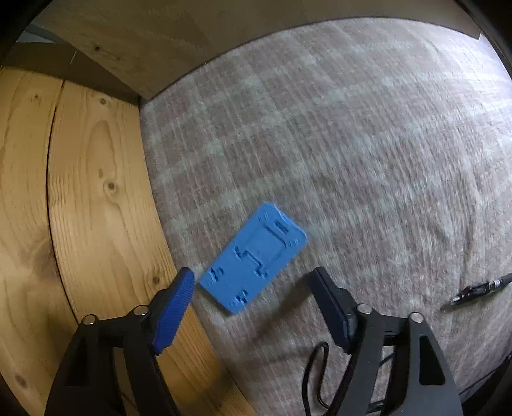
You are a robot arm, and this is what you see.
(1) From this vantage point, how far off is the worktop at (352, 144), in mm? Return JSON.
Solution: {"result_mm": 103}
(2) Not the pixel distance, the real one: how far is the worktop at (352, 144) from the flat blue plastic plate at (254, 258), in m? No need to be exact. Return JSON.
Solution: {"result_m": 0.09}
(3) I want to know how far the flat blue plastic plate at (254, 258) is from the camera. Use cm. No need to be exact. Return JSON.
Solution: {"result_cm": 12}
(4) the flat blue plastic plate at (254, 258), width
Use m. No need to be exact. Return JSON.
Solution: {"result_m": 0.03}
